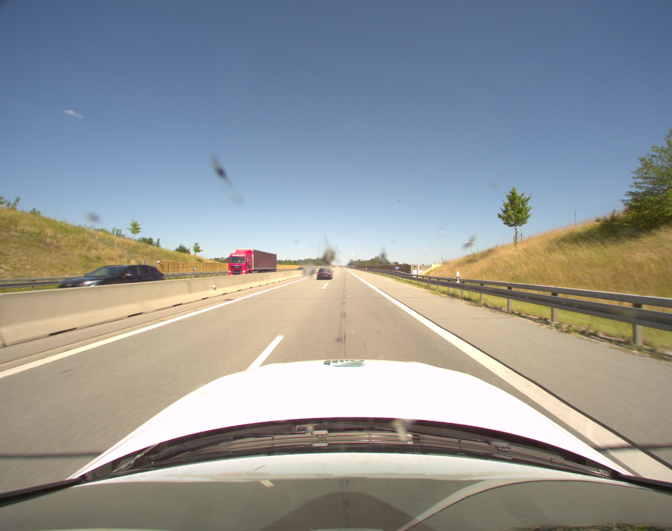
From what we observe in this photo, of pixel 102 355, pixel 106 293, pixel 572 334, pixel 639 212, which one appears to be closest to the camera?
pixel 102 355

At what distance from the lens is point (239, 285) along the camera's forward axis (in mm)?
16307

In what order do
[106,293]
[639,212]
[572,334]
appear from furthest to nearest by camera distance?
[639,212] → [106,293] → [572,334]

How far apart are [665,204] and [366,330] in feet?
54.6

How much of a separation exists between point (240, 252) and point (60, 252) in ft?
57.6

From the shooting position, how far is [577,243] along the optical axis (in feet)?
52.0

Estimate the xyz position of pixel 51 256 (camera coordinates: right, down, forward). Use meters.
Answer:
(-27.65, -0.68, 24.06)

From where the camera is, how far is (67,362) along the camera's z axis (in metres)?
4.13

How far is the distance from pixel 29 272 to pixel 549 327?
33476mm

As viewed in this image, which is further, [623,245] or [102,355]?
[623,245]

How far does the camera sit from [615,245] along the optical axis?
13.3 metres

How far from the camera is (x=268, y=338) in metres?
5.32

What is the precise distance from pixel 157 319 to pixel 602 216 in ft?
79.8

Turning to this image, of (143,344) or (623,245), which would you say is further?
(623,245)

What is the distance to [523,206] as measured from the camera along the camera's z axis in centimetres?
2102

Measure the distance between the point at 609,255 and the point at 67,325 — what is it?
68.0 ft

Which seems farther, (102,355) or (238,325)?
(238,325)

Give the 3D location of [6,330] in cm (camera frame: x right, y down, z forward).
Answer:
(-661, 130, 497)

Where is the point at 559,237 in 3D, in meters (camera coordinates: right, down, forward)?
(15.25, -1.79, 17.50)

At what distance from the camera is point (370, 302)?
10211 millimetres

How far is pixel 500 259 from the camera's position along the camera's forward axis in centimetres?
2000

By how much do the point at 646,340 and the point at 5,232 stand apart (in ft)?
138

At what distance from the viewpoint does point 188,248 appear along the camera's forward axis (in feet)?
221
